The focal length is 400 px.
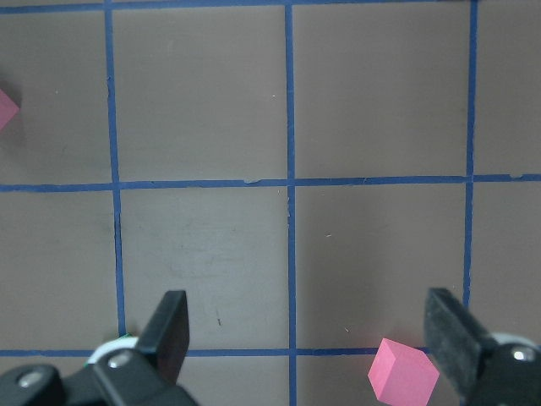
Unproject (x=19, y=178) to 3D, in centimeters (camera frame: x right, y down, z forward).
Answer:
(-35.1, -3.1, 53.6)

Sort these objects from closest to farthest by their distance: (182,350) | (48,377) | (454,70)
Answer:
(48,377) < (182,350) < (454,70)

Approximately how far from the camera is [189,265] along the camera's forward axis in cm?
54.2

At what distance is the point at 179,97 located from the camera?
1.721 feet

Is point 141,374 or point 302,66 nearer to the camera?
point 141,374

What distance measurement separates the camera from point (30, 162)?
534 mm

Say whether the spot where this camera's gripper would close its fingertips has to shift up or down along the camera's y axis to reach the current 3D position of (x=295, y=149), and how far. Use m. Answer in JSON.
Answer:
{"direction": "up", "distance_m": 0.109}

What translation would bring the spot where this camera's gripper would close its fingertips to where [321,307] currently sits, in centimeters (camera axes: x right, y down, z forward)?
(4.9, 10.7, 38.5)

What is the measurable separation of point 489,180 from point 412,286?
0.175 metres

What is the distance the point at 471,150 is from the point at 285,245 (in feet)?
0.911

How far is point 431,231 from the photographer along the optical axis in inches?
20.99

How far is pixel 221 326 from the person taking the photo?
54.8 cm

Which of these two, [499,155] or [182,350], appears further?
[499,155]

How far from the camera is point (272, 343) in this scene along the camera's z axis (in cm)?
54.9

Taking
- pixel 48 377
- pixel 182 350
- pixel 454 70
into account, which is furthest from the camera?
pixel 454 70

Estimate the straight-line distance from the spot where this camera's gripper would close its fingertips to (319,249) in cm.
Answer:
38.2

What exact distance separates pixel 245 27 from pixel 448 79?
10.80 inches

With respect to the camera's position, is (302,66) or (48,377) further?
(302,66)

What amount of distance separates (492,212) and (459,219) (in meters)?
0.045

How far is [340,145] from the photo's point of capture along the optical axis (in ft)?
1.728

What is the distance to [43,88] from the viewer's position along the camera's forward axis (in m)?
0.526

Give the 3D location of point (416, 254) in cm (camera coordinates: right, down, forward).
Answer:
(18.8, 7.1, 53.6)

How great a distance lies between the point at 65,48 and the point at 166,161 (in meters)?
0.199

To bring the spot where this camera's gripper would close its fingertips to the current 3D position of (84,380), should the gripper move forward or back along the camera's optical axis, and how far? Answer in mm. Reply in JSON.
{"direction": "back", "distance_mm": 61}

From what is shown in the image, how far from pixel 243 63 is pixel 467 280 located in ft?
1.372

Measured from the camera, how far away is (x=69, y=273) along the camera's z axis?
0.545 metres

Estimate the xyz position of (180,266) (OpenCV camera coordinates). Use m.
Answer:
(-0.133, 0.089, 0.542)
